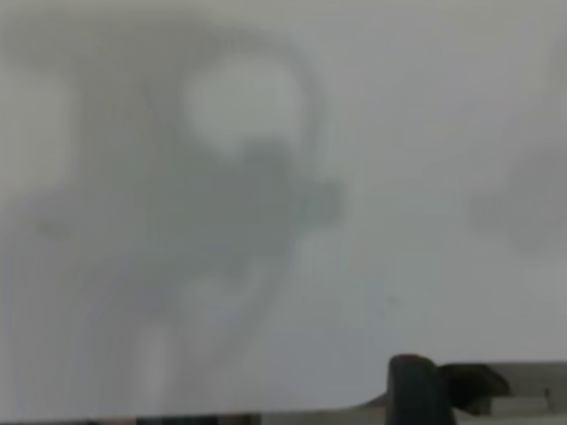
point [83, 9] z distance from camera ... 34.4 centimetres
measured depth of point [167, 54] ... 35.2 centimetres
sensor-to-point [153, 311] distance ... 37.2 centimetres
